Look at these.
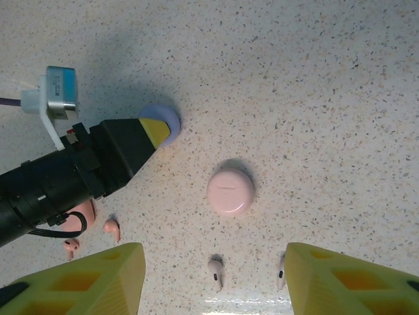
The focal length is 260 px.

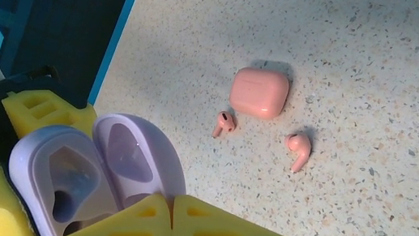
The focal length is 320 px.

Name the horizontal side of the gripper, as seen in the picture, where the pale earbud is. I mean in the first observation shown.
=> Left.
